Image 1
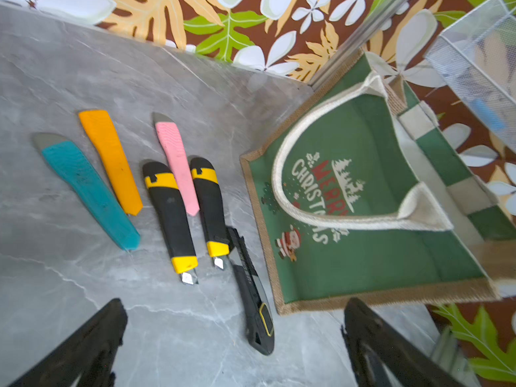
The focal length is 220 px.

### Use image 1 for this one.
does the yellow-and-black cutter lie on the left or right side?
Left

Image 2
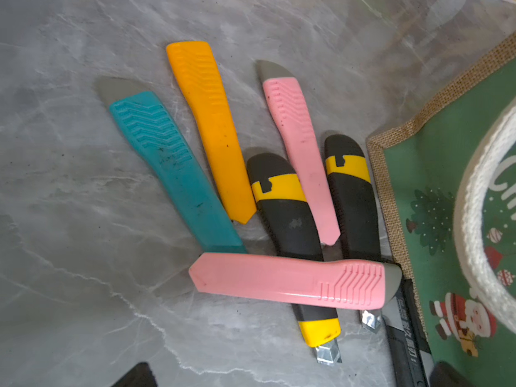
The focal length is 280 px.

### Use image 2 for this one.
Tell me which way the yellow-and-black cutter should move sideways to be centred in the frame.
Left

